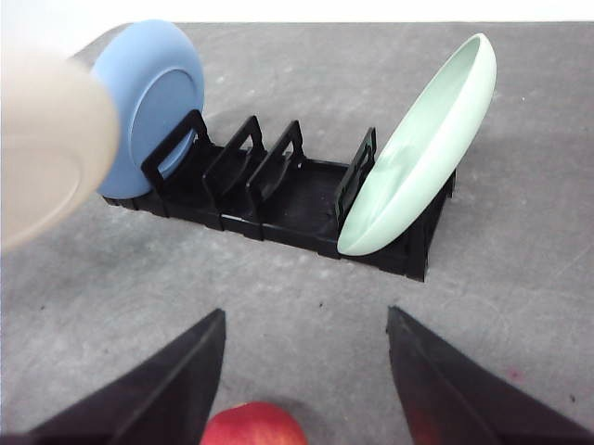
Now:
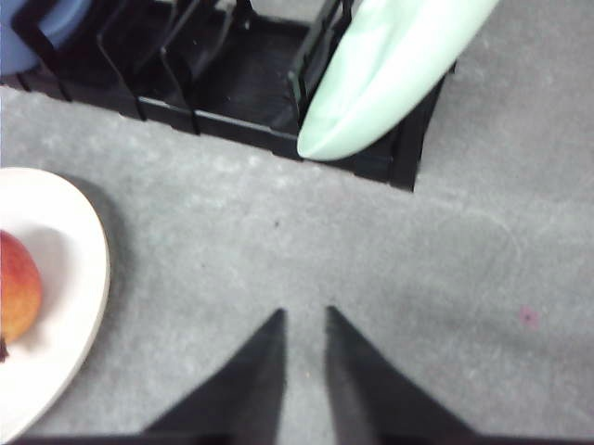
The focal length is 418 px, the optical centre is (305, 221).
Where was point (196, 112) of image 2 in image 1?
[263, 224]
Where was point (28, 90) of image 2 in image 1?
[136, 209]
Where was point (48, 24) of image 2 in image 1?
[162, 166]
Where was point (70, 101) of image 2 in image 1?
[168, 217]
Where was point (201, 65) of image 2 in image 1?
[268, 192]
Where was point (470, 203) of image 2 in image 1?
[467, 290]
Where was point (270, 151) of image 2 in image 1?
[316, 252]
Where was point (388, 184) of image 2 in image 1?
[405, 276]
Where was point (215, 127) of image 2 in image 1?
[276, 235]
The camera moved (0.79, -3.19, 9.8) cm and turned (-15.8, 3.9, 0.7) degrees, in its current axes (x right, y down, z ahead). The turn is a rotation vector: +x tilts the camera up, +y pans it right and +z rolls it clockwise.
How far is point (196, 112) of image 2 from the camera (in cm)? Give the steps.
Same point in image 1: (263, 224)
Lens distortion: small
Corrected for the turn = (263, 224) rotated by (15.8, -3.9, -0.7) degrees = (231, 106)
Shift in x = 231 − 196 = 35 px
Pixels from centre = 231 − 305 = -74 px
Depth = (focal length × move right − pixels from centre × move ahead) / shift = (418 × 0.79 − (-74) × 9.8) / 35 = (330.22 − (-725.2)) / 35 = 1055.42 / 35 = 30.2 cm
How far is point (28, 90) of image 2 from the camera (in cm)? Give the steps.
Same point in image 1: (136, 209)
Lens distortion: small
Corrected for the turn = (136, 209) rotated by (15.8, -3.9, -0.7) degrees = (92, 90)
Shift in x = 92 − 28 = 64 px
Pixels from centre = 92 − 305 = -213 px
Depth = (focal length × move right − pixels from centre × move ahead) / shift = (418 × 0.79 − (-213) × 9.8) / 64 = (330.22 − (-2087.4)) / 64 = 2417.62 / 64 = 37.8 cm
